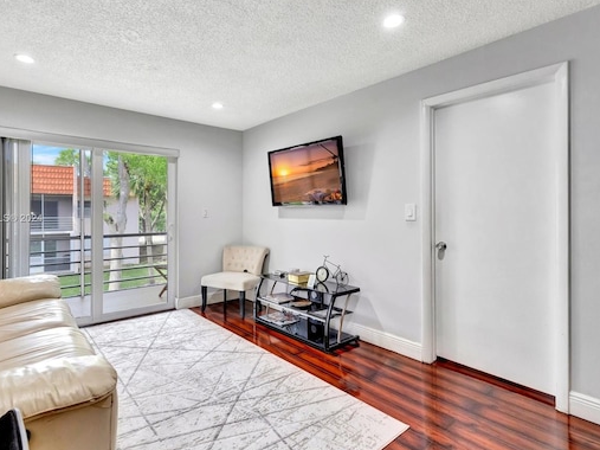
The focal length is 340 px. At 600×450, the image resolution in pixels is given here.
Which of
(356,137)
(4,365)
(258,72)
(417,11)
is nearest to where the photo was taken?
(4,365)

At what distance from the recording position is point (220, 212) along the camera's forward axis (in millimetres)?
4509

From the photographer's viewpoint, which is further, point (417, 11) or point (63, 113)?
point (63, 113)

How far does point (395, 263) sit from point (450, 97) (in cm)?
137

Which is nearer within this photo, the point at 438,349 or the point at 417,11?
the point at 417,11

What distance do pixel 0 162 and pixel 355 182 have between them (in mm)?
3328

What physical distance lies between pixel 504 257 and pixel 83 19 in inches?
123

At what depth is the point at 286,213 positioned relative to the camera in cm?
403

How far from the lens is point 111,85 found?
2894 millimetres

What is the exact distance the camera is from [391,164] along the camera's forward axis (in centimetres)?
301

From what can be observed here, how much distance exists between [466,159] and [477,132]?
8.0 inches

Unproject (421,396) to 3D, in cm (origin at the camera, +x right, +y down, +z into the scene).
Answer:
(78, 110, 229)

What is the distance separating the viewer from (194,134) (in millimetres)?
4206

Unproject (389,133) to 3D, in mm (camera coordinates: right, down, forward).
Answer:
(768, -803, 3018)

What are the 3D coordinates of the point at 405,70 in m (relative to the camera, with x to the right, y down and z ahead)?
(0.84, -1.26, 2.83)

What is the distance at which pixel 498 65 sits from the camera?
2409 mm

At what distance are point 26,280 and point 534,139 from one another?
391 centimetres

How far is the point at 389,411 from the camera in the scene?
6.86 ft

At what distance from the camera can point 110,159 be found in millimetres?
3596

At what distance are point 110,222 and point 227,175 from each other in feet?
5.27

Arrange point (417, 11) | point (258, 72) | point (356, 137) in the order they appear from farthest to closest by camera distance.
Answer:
point (356, 137)
point (258, 72)
point (417, 11)

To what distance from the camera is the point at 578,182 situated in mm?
2136

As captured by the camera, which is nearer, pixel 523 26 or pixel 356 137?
pixel 523 26
